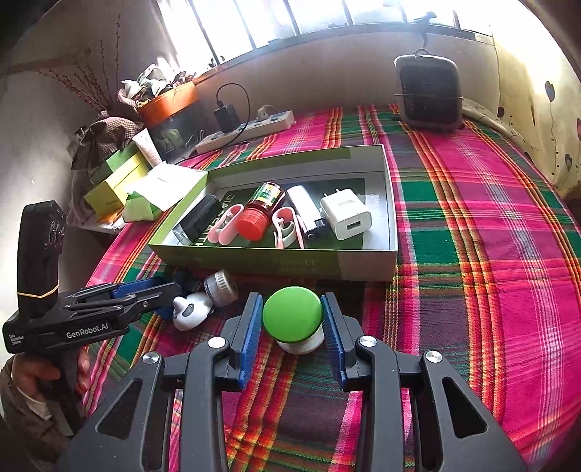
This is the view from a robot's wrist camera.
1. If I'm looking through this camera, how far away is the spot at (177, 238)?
23.5 centimeters.
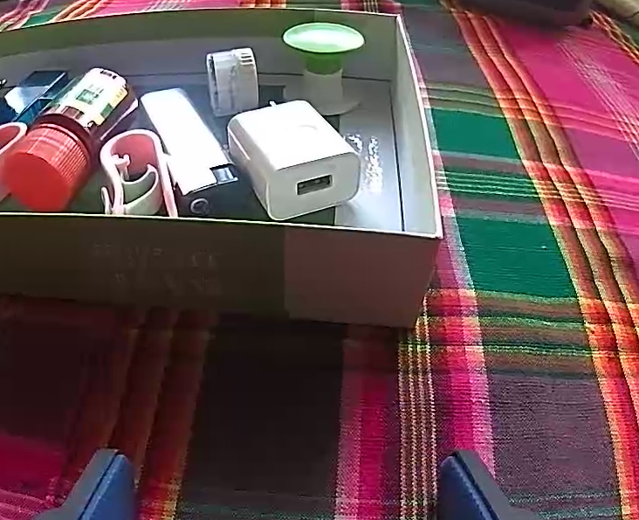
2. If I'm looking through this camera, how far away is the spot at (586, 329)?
15.3 centimeters.
